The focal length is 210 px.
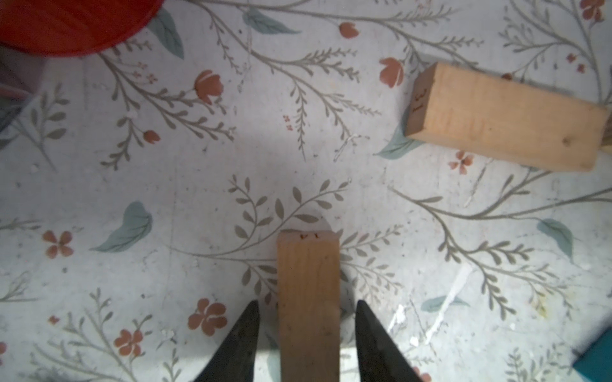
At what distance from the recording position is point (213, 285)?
0.10 m

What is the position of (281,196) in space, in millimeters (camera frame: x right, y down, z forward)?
(-11, 2, 95)

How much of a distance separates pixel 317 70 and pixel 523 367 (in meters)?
0.17

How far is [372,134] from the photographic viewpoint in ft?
0.31

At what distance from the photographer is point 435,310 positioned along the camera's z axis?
0.341 feet

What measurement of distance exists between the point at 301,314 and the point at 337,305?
0.57 inches

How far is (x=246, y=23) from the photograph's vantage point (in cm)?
8.8

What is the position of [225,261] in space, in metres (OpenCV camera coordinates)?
(-0.036, 0.029, 0.095)

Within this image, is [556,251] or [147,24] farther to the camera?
[556,251]

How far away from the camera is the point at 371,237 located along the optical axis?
3.89 inches

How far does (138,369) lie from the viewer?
9.7 centimetres

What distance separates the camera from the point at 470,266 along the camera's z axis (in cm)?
10.3

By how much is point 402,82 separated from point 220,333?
133 mm

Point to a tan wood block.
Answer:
(308,264)

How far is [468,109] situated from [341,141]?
4.9cm

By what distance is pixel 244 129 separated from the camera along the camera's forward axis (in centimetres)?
9.1
